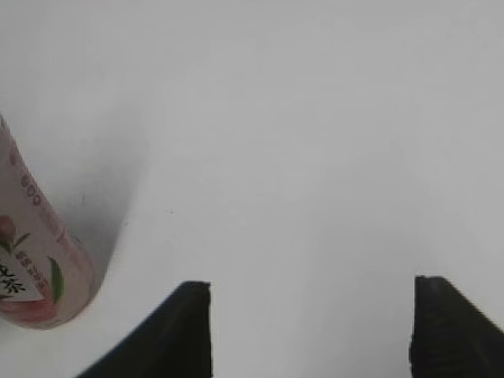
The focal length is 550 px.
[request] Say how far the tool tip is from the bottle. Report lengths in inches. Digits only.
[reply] 10
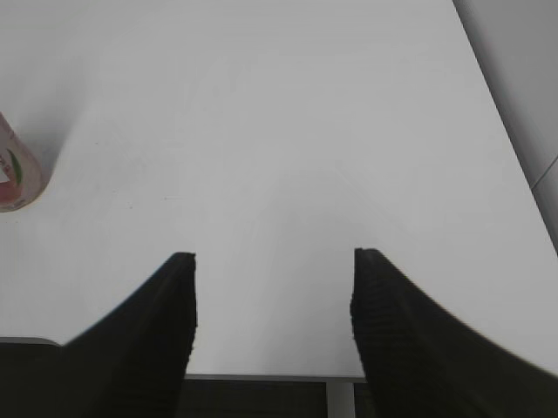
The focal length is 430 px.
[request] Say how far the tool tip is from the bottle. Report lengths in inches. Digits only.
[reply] 14
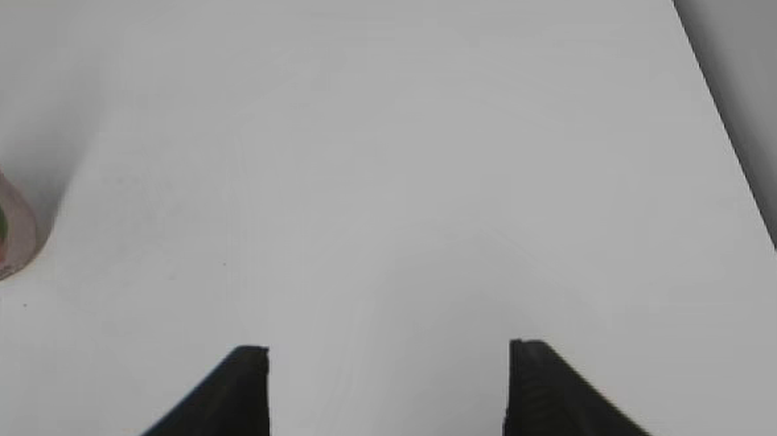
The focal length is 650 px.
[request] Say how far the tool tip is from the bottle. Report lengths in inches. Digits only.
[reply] 14
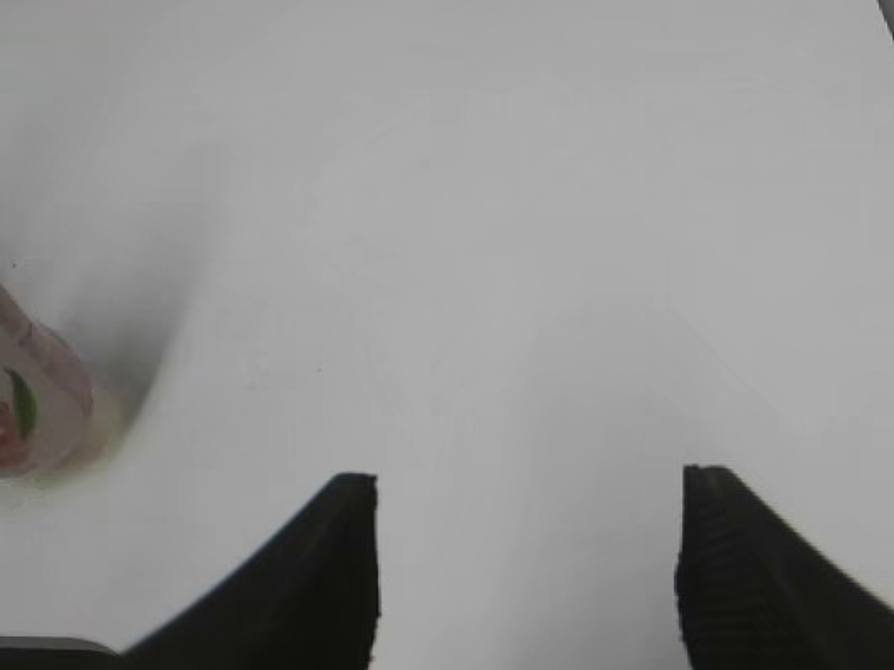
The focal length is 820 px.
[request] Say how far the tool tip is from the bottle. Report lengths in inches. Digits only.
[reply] 11
